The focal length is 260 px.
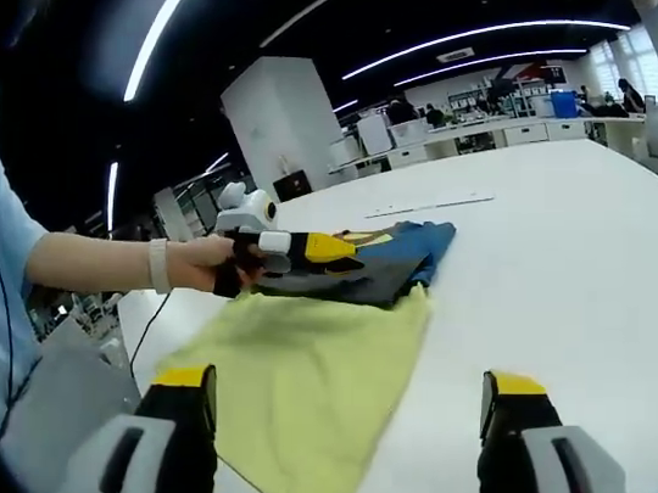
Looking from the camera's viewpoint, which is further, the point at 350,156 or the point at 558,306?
the point at 350,156

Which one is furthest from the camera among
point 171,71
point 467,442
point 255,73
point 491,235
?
point 255,73

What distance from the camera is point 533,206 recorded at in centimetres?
31.4

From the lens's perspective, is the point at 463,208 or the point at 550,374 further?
the point at 463,208

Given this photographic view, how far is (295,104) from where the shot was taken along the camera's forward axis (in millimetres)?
2790

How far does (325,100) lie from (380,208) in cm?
325.8

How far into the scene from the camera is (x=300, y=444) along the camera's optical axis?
14.1cm

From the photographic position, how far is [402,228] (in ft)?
1.359

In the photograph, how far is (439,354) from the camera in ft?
0.583

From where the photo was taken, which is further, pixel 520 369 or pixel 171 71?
pixel 171 71

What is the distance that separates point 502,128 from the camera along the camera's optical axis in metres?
1.630

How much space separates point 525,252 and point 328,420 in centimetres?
26.9

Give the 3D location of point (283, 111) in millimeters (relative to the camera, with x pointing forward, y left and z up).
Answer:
(2651, 545, 1560)

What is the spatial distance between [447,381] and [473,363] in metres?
0.025

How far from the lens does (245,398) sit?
0.668ft

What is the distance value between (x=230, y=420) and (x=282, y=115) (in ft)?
9.970

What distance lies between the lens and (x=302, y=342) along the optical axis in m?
0.246

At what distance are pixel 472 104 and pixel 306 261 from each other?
5.951m

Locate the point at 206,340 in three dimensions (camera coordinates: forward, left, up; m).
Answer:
(0.331, 0.182, -0.137)

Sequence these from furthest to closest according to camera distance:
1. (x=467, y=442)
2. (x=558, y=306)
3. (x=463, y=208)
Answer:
(x=463, y=208), (x=558, y=306), (x=467, y=442)

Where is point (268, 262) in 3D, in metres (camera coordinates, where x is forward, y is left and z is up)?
(0.281, 0.067, -0.018)

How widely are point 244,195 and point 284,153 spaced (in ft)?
9.179

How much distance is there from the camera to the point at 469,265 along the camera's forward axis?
0.267 metres
